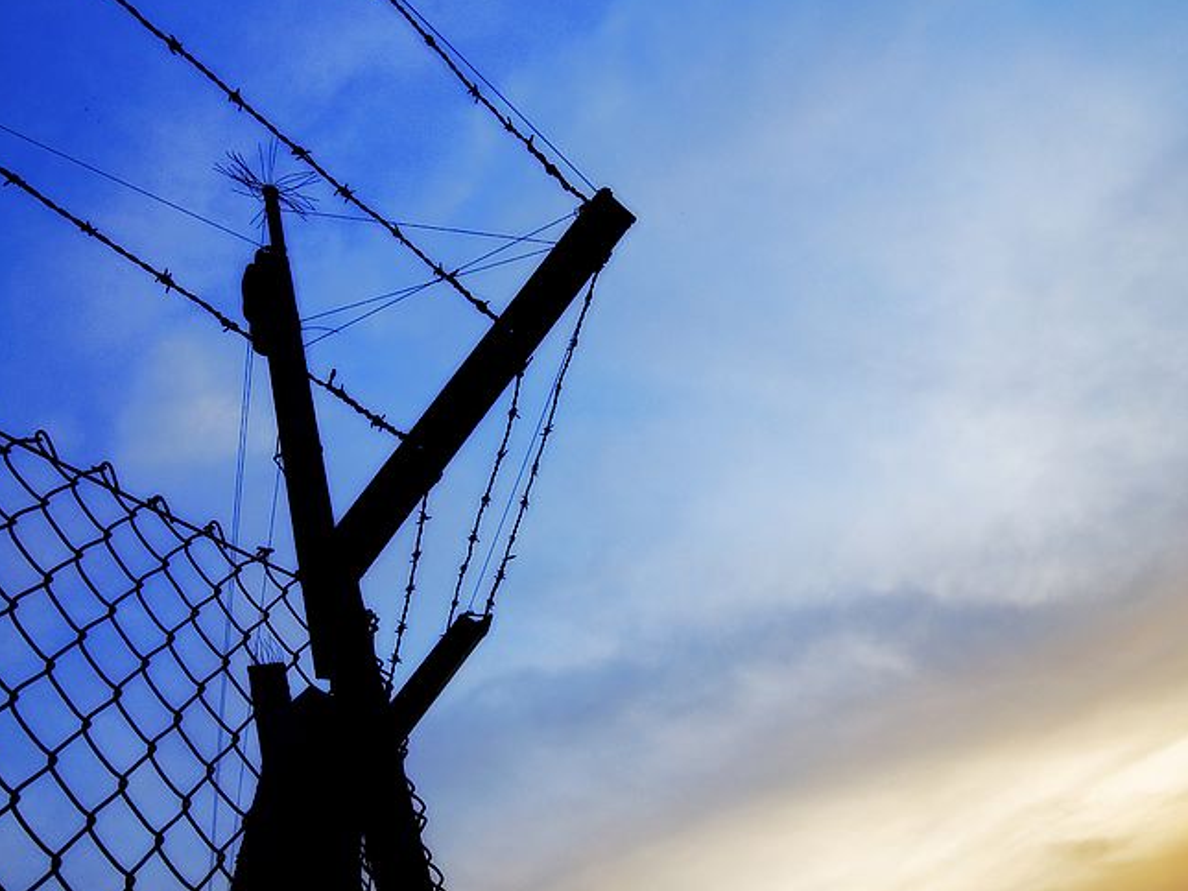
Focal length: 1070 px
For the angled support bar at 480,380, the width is 47 millimetres.
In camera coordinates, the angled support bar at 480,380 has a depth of 1056 millimetres.
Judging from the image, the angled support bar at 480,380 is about 450 millimetres long.
